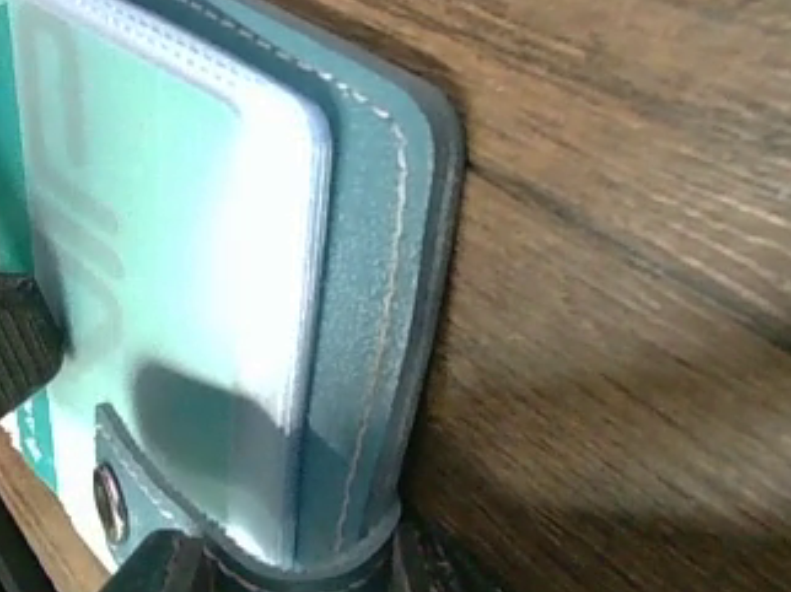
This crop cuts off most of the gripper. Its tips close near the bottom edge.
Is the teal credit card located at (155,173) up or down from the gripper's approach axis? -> up
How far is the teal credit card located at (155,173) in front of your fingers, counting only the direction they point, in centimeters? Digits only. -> 2.0
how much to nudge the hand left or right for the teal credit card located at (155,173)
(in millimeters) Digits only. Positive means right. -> -15
